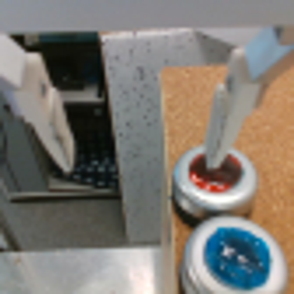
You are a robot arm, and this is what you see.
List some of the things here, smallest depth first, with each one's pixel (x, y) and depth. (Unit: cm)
- jar with blue gel: [225, 253]; 23.4 cm
- jar with red gel: [215, 180]; 28.6 cm
- black keyboard: [96, 148]; 194.5 cm

